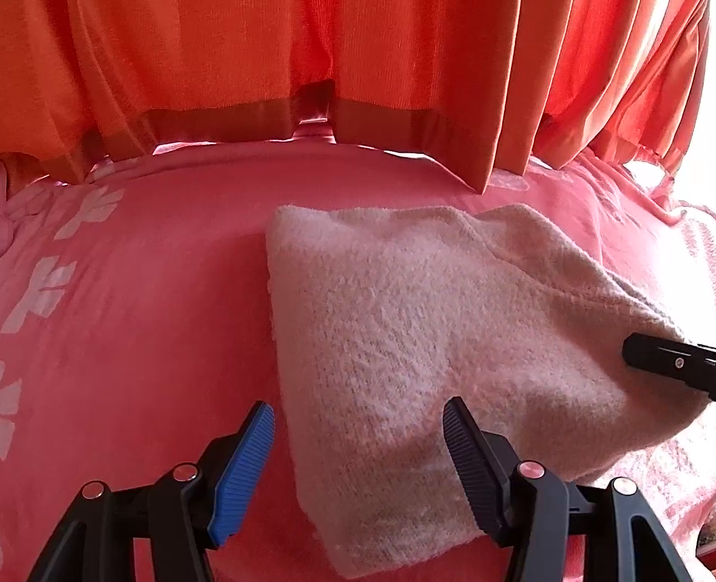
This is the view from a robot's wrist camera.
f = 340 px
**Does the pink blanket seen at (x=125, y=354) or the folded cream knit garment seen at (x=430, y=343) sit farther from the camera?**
The pink blanket

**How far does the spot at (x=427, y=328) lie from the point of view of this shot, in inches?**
6.7 in

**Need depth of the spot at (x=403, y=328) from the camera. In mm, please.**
167 mm

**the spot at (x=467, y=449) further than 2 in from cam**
Yes

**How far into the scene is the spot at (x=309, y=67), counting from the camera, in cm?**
39.3 cm

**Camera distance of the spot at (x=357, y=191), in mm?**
376 mm

